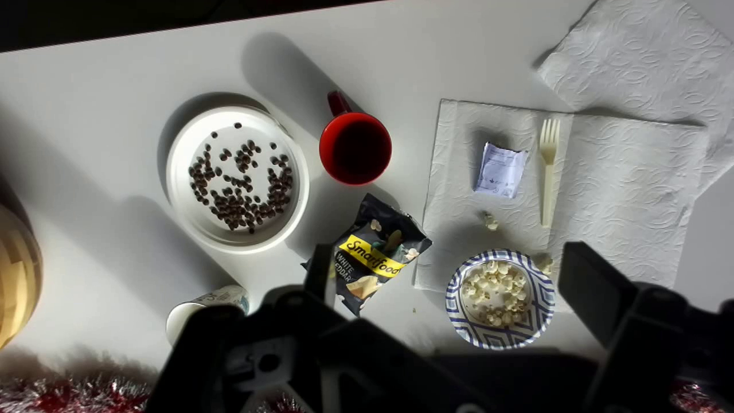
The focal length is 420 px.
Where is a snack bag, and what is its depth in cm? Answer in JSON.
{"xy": [375, 258], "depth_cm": 58.0}
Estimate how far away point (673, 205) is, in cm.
57.1
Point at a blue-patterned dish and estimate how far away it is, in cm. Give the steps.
Location: (541, 299)
Edges: (445, 299), (553, 299)
Span in pixels = 553 - 445 = 108 px
Actual span ≈ 14.5 cm
Depth = focal length × actual span / span in pixels = 420 × 14.5 / 108 = 56.4 cm
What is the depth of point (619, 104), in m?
0.559
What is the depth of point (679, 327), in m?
0.100
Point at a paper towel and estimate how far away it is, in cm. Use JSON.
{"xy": [625, 189], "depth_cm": 57.4}
